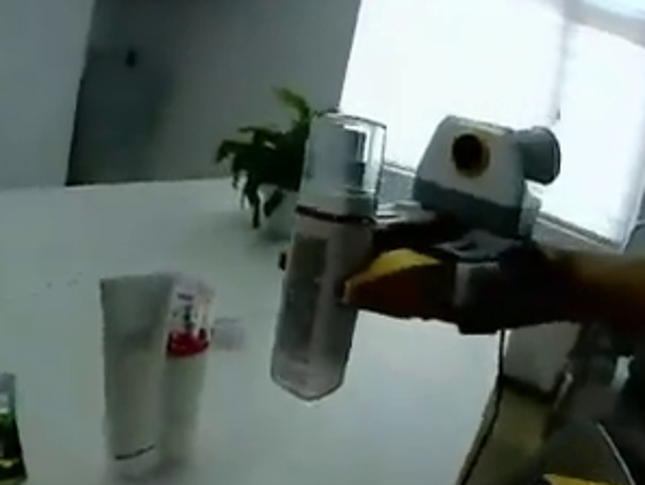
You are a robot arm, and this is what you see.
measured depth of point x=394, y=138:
101.9 in
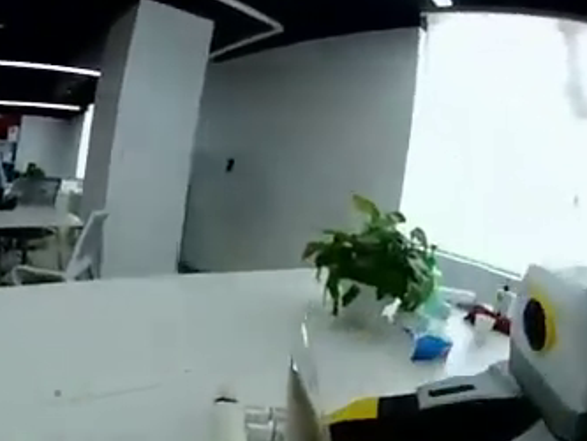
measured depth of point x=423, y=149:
101.0 in
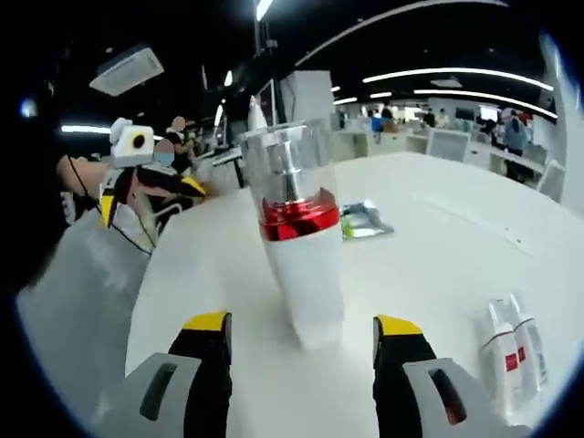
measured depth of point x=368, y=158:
31.5 in
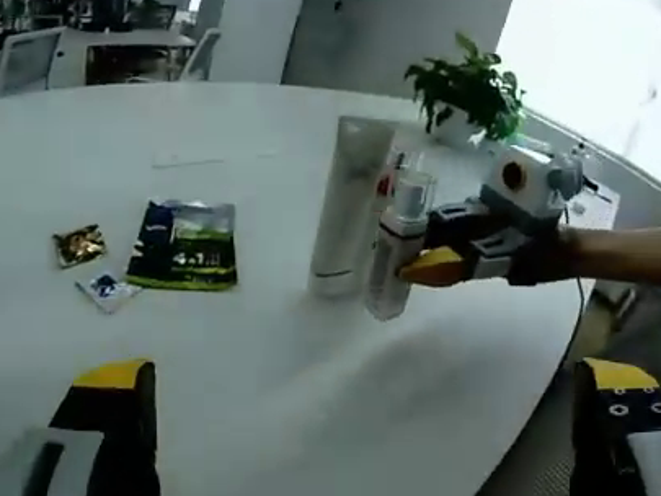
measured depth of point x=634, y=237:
10.1 in
